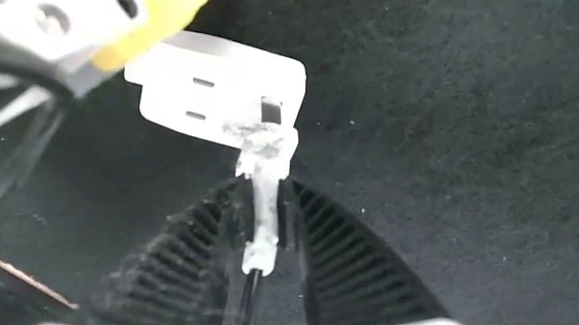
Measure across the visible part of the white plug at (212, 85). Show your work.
Real size ~ 3.5 cm
Edge pixels: (198, 137), (226, 40)
Apparent size = sqrt((226 - 198)**2 + (137 - 40)**2) = 101 px
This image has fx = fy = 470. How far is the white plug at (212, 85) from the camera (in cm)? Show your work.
Distance from the camera = focal length * real size / apparent size = 470 * 3.5 / 101 = 16.3 cm
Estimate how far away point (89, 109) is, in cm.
16.9
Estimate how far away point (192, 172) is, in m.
0.179
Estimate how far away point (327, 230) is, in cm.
11.0
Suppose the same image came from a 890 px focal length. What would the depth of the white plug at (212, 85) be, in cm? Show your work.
Distance from the camera = focal length * real size / apparent size = 890 * 3.5 / 101 = 30.8 cm
